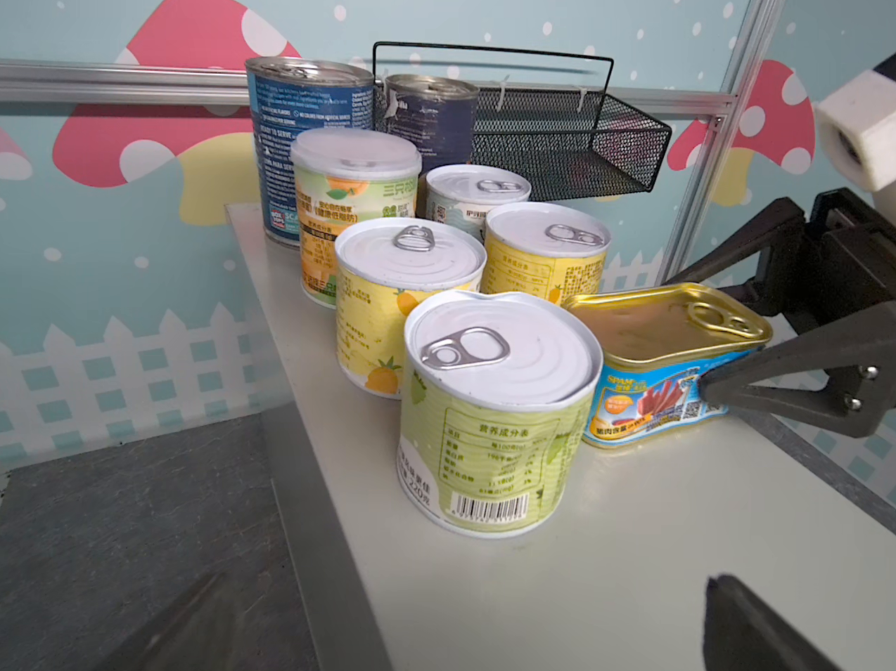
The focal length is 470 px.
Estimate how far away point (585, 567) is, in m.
0.176
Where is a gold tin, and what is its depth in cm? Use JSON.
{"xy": [672, 329], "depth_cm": 22.3}
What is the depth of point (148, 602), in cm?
47.8
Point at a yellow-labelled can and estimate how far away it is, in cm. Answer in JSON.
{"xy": [404, 259], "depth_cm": 22.8}
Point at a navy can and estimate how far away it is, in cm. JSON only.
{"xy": [432, 105], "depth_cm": 34.6}
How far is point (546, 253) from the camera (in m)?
0.253
